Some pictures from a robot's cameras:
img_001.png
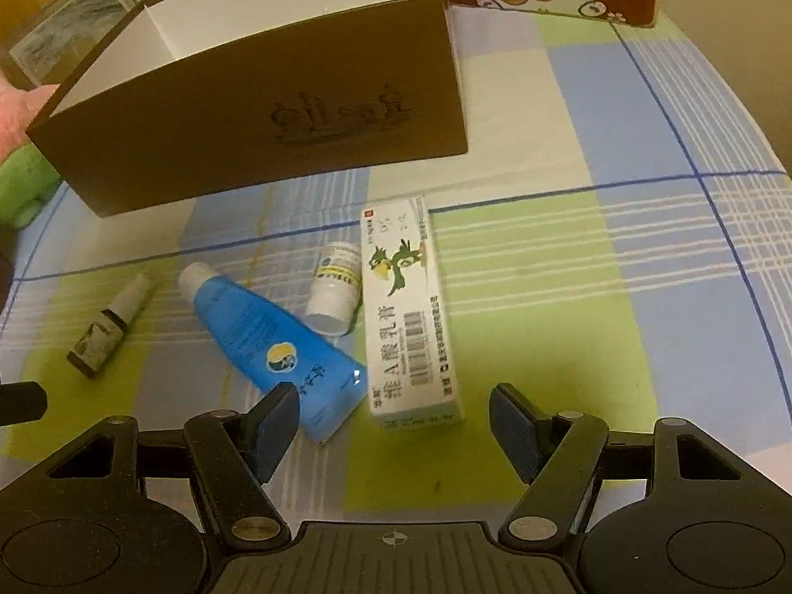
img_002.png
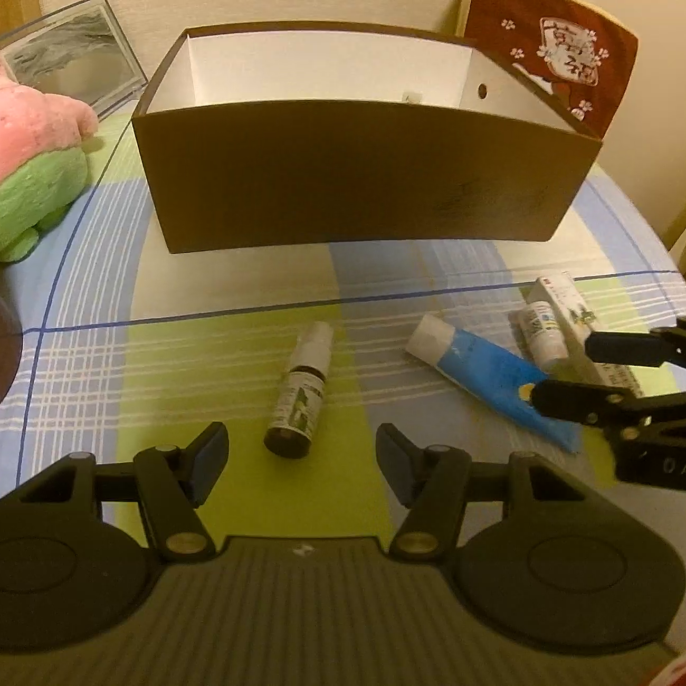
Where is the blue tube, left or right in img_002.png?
right
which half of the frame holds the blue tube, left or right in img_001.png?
left
